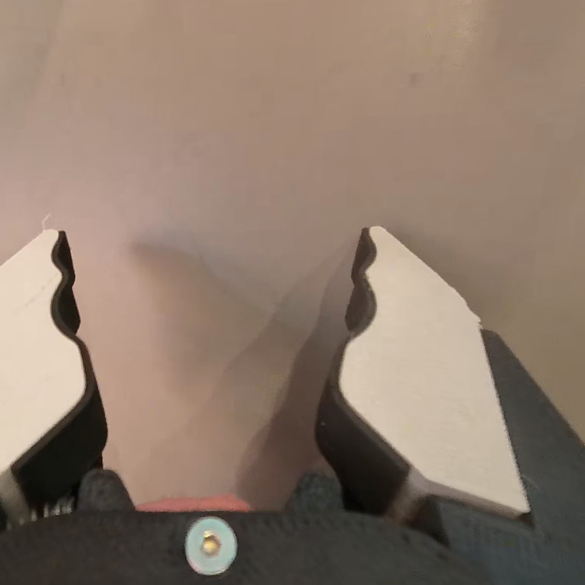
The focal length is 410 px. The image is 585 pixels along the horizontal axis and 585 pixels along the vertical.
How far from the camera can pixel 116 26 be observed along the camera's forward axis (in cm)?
14.4

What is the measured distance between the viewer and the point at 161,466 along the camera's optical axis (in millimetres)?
157

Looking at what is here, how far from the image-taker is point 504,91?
0.14 metres

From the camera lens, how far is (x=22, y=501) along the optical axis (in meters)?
0.06

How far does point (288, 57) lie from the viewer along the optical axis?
14.3cm

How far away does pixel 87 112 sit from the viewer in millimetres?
147

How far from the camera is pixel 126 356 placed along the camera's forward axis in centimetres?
15.4

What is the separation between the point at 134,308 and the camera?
0.501 feet

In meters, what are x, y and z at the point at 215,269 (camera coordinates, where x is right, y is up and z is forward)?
(-0.031, 0.009, 0.150)

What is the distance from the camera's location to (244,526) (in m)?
0.05
